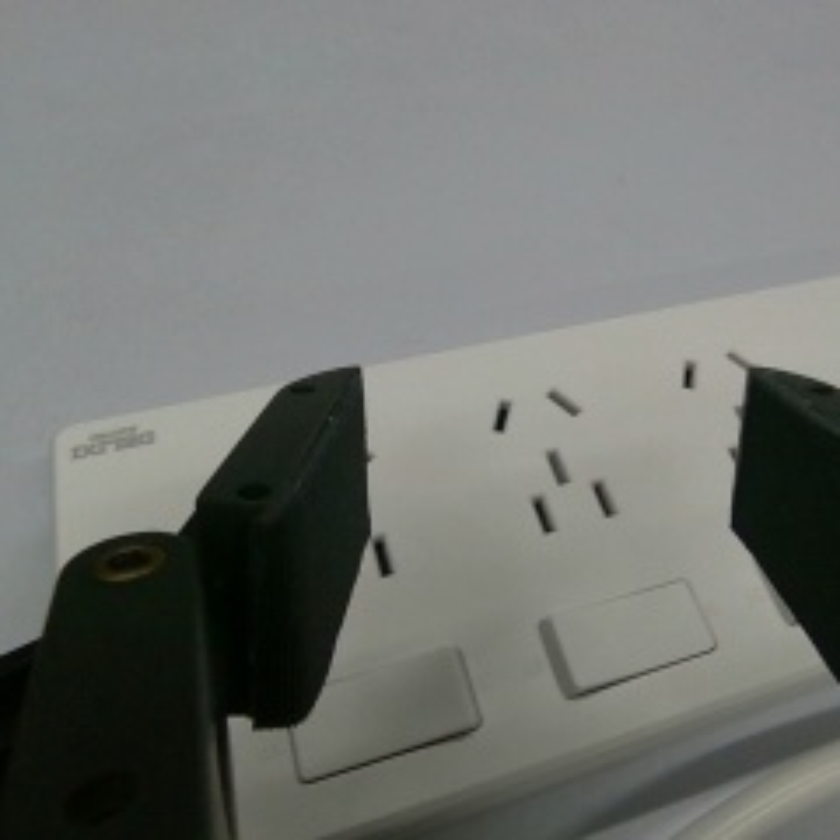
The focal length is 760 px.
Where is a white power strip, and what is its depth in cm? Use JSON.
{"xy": [568, 628], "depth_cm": 13.3}
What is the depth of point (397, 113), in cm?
24.6
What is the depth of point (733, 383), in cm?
16.8
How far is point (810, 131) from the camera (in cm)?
26.4
